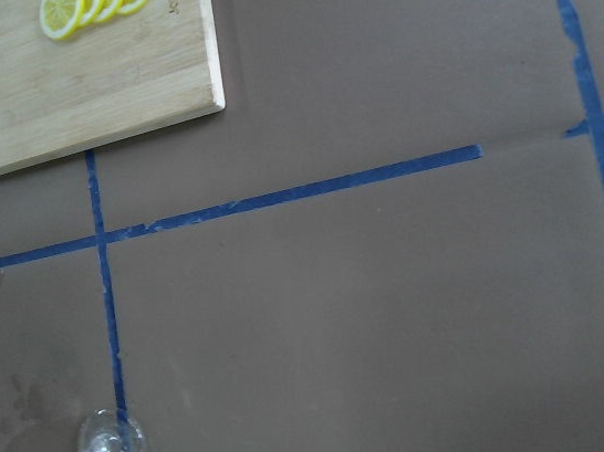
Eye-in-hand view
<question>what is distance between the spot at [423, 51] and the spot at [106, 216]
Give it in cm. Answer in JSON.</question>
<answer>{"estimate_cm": 29.8}</answer>
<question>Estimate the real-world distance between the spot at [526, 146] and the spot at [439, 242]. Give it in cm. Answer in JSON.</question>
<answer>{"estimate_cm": 8.5}</answer>
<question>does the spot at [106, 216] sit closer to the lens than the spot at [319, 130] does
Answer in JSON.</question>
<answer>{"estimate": false}</answer>
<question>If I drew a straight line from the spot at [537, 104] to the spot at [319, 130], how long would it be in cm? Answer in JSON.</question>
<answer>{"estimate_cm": 15.2}</answer>
